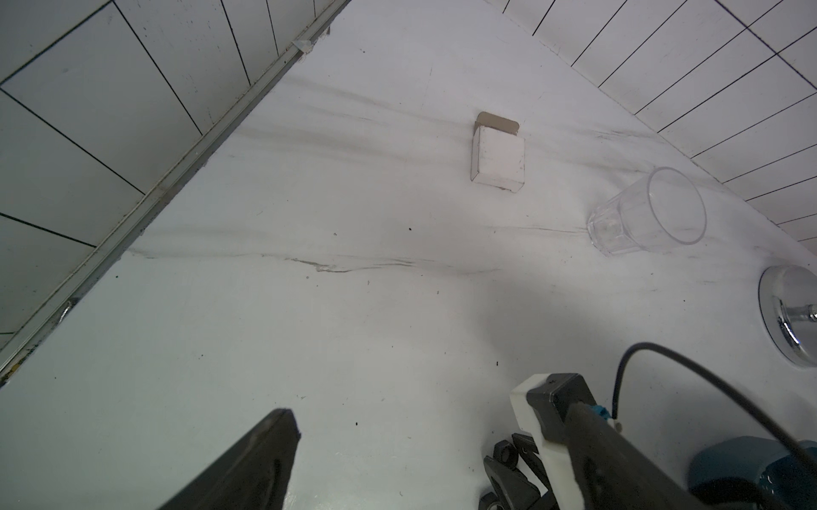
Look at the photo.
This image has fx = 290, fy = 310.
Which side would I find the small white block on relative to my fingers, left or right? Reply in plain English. Measured against the claw, the small white block lies right.
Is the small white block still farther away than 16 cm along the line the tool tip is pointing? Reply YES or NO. YES
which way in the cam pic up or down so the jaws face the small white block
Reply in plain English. For the fingers to point right at the small white block, the wrist-cam view says move up.
